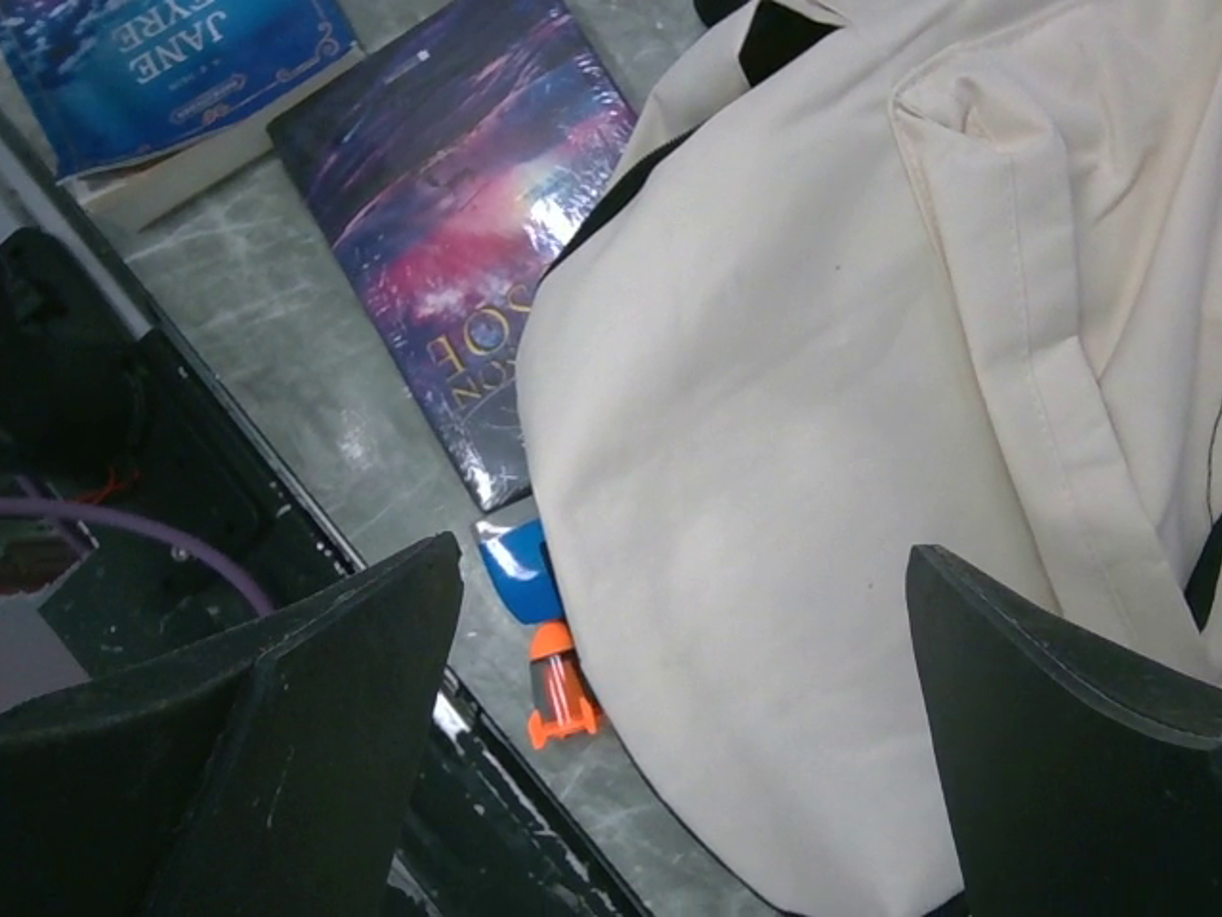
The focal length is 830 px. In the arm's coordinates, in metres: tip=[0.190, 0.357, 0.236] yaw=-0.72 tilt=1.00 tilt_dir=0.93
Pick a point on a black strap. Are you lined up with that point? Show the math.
Black strap: pixel (1205, 572)
Going straight down, the gripper lands at: (741, 558)
Offset right in the image ≈ 0.154 m
Offset up in the image ≈ -0.004 m
Image right, in the arm's axes = (cos(yaw), sin(yaw)) = (cos(-0.72), sin(-0.72)) = (0.752, -0.659)
Image up, in the arm's axes = (-sin(yaw), cos(yaw)) = (0.659, 0.752)
Move = offset right * image right + offset up * image up = 0.154 * (0.752, -0.659) + (-0.004) * (0.659, 0.752) = (0.113, -0.104) m
Goal = tip + move = (0.190, 0.357) + (0.113, -0.104) = (0.303, 0.253) m
Length of the move = sqrt(0.113^2 + (-0.104)^2) = 0.154 m
Lined up (within 0.02 m)? 0.154 >= 0.02, so no
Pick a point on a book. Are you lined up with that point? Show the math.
Book: pixel (451, 151)
Going straight down, the gripper lands at: (741, 558)
Offset right in the image ≈ -0.139 m
Offset up in the image ≈ 0.183 m
Image right, in the arm's axes = (cos(yaw), sin(yaw)) = (cos(-0.72), sin(-0.72)) = (0.752, -0.659)
Image up, in the arm's axes = (-sin(yaw), cos(yaw)) = (0.659, 0.752)
Move = offset right * image right + offset up * image up = -0.139 * (0.752, -0.659) + 0.183 * (0.659, 0.752) = (0.016, 0.229) m
Goal = tip + move = (0.190, 0.357) + (0.016, 0.229) = (0.206, 0.586) m
Length of the move = sqrt(0.016^2 + 0.229^2) = 0.230 m
Lined up (within 0.02 m)? 0.230 >= 0.02, so no
